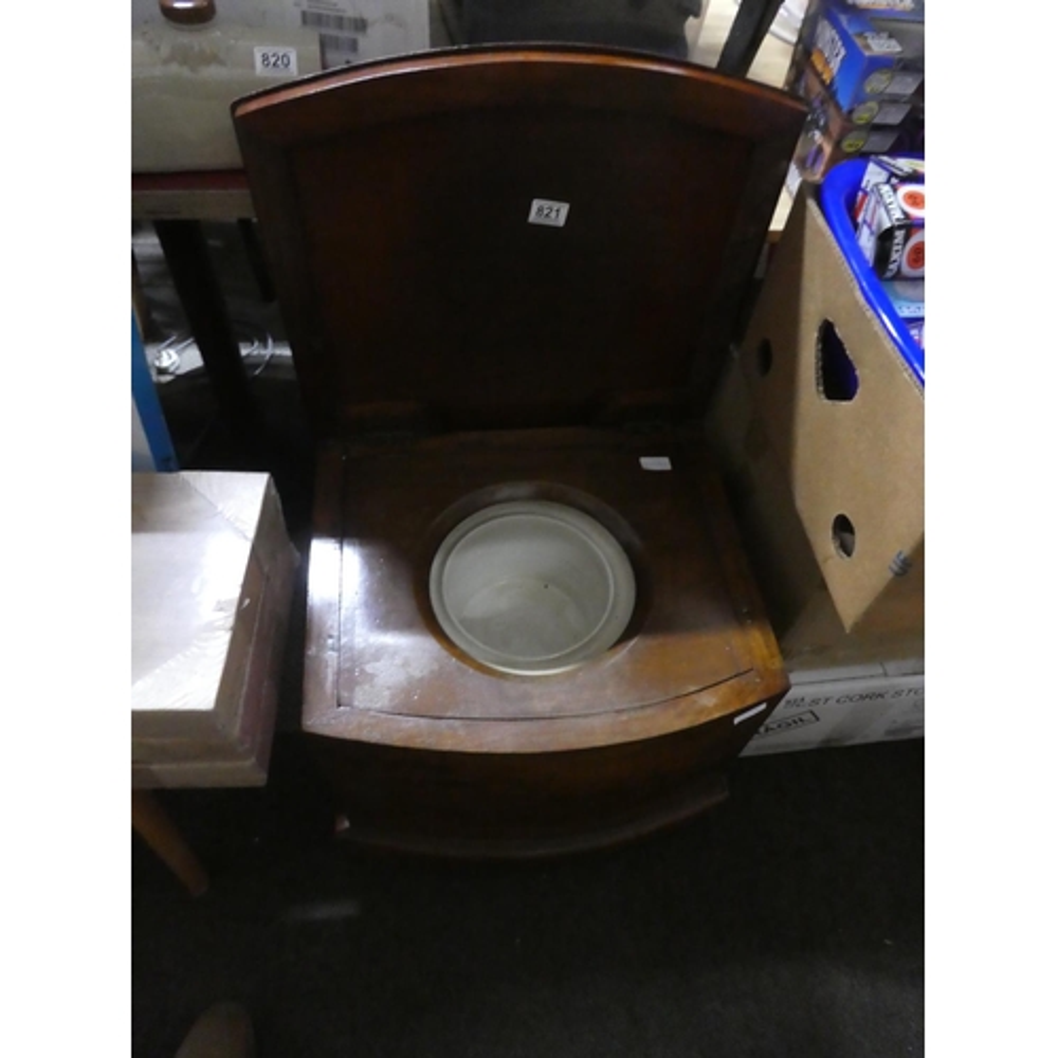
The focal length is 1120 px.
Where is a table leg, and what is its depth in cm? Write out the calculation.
Location: (208, 320)
Opposite edges: (174, 221), (250, 436)
Size in the image = √((250 - 174)² + (436 - 221)²) = 228 px
Real size ≈ 27.4 cm
Distance from the camera = focal length × real size / size in the image = 1120 × 27.4 / 228 = 134.6 cm
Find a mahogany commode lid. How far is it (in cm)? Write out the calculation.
Location: (513, 233)
Opposite edges: (267, 250), (775, 204)
Size in the image = √((775 - 267)² + (250 - 204)²) = 510 px
Real size ≈ 43.0 cm
Distance from the camera = focal length × real size / size in the image = 1120 × 43.0 / 510 = 94.4 cm
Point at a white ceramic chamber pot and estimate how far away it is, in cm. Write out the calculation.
Location: (532, 587)
Opposite edges: (430, 578), (633, 595)
Size in the image = √((633 - 430)² + (595 - 578)²) = 204 px
Real size ≈ 20.8 cm
Distance from the camera = focal length × real size / size in the image = 1120 × 20.8 / 204 = 114.2 cm
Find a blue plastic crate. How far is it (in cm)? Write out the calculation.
Location: (855, 259)
Opposite edges: (830, 172), (923, 386)
Size in the image = √((923 - 830)² + (386 - 172)²) = 233 px
Real size ≈ 19.6 cm
Distance from the camera = focal length × real size / size in the image = 1120 × 19.6 / 233 = 94.2 cm
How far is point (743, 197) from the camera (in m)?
0.95
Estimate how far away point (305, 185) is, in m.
0.89
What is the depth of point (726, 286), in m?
1.02
